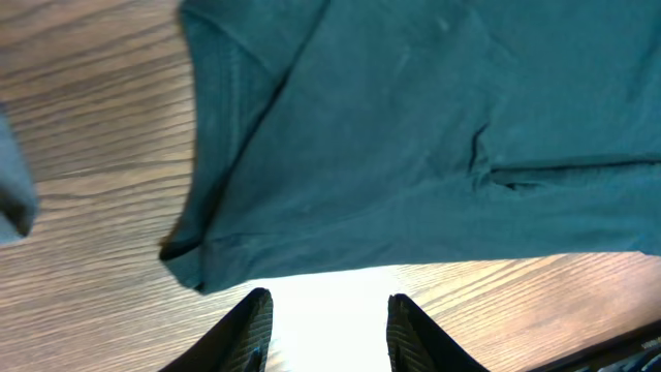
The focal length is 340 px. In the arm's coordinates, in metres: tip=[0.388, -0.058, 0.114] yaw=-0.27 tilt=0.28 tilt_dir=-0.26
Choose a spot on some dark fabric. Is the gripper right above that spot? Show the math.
Dark fabric: pixel (430, 129)
Where the gripper would land: (273, 156)
Offset right in the picture: about 0.103 m
Offset up in the picture: about 0.009 m
Picture right, in the arm's axes = (cos(yaw), sin(yaw)) = (cos(-0.27), sin(-0.27)) = (0.964, -0.267)
Picture up, in the arm's axes = (-sin(yaw), cos(yaw)) = (0.267, 0.964)
Move = offset right * picture right + offset up * picture up = 0.103 * (0.964, -0.267) + 0.009 * (0.267, 0.964) = (0.102, -0.019) m
Target = tip + move = (0.388, -0.058) + (0.102, -0.019) = (0.490, -0.077) m
Length of the move = sqrt(0.102^2 + (-0.019)^2) = 0.104 m
Lined up (within 0.02 m)? 0.104 >= 0.02, so no
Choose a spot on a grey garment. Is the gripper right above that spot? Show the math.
Grey garment: pixel (17, 189)
Where the gripper would land: (273, 156)
Offset right in the picture: about -0.129 m
Offset up in the picture: about -0.003 m
Picture right, in the arm's axes = (cos(yaw), sin(yaw)) = (cos(-0.27), sin(-0.27)) = (0.964, -0.267)
Picture up, in the arm's axes = (-sin(yaw), cos(yaw)) = (0.267, 0.964)
Move = offset right * picture right + offset up * picture up = -0.129 * (0.964, -0.267) + (-0.003) * (0.267, 0.964) = (-0.125, 0.032) m
Target = tip + move = (0.388, -0.058) + (-0.125, 0.032) = (0.263, -0.026) m
Length of the move = sqrt((-0.125)^2 + 0.032^2) = 0.129 m
Lined up (within 0.02 m)? 0.129 >= 0.02, so no
